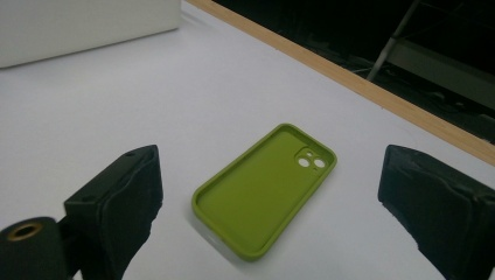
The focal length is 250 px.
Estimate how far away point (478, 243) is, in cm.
6.1
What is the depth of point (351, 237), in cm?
22.3
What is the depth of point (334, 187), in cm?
25.8
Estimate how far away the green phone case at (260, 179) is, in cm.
23.4
